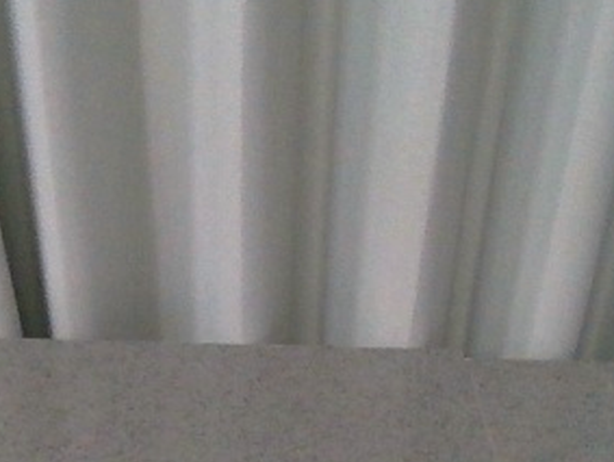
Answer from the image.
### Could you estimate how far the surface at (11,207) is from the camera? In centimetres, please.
67.0

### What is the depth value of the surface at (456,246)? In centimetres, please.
69.6

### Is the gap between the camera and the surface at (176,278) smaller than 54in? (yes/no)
yes

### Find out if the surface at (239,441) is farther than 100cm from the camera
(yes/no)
no

